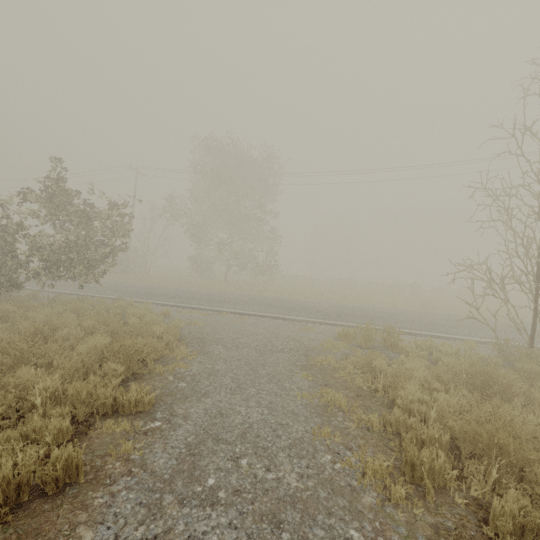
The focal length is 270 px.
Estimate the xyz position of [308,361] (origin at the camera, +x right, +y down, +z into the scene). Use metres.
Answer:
(1.02, 2.44, 7.20)

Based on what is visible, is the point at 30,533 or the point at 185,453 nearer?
the point at 30,533

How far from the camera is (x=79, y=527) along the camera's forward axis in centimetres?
243

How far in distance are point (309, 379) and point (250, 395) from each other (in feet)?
5.08

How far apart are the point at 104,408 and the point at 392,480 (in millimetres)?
4200

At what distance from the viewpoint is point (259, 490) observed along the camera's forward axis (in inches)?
117

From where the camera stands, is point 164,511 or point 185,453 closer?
point 164,511

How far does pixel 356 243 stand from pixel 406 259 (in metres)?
11.7

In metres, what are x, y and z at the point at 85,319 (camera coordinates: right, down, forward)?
(-5.20, 1.39, 7.61)

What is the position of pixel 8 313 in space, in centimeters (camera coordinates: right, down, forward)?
(-839, 140, 867)

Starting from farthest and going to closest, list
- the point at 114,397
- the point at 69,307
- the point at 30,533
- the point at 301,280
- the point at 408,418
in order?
the point at 301,280 → the point at 69,307 → the point at 408,418 → the point at 114,397 → the point at 30,533

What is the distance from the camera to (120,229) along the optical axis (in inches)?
523

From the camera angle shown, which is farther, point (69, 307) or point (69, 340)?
point (69, 307)

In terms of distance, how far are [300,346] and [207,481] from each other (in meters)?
5.26

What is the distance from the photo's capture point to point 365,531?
2.58 meters

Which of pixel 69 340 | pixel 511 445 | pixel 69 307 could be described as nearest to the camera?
pixel 511 445

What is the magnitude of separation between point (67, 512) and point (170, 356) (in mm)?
4389

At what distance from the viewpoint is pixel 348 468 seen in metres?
3.38

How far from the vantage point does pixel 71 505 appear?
8.65 feet
